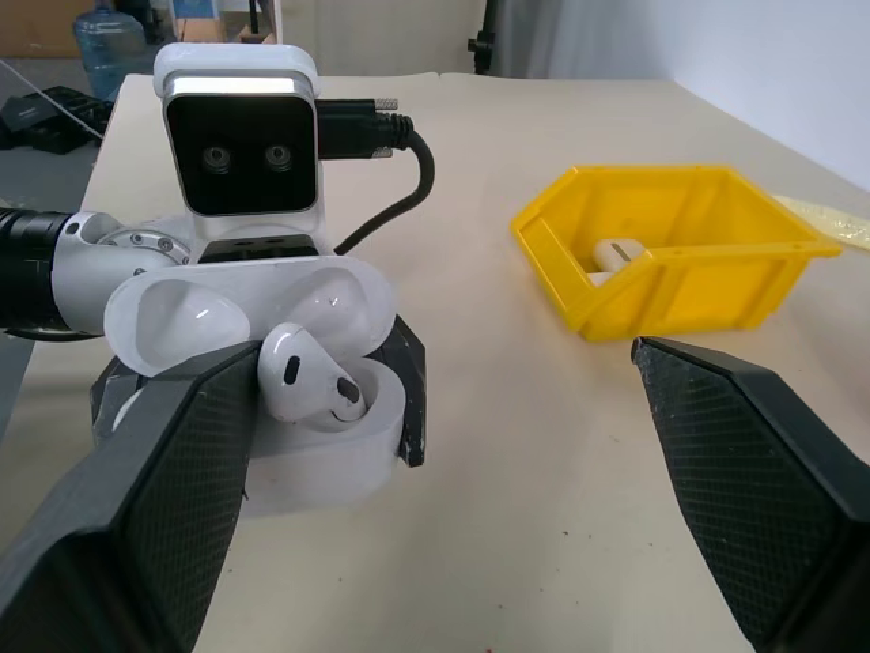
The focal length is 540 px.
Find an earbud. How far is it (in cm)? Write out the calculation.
Pixel: (303, 384)
Edges: (272, 415), (332, 358)
Size in the image = √((332 − 272)² + (415 − 358)²) = 83 px
True size ≈ 1.5 cm
Depth = focal length × true size / size in the image = 540 × 1.5 / 83 = 9.8 cm
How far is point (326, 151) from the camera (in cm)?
17.7
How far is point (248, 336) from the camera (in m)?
0.103
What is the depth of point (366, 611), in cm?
21.4
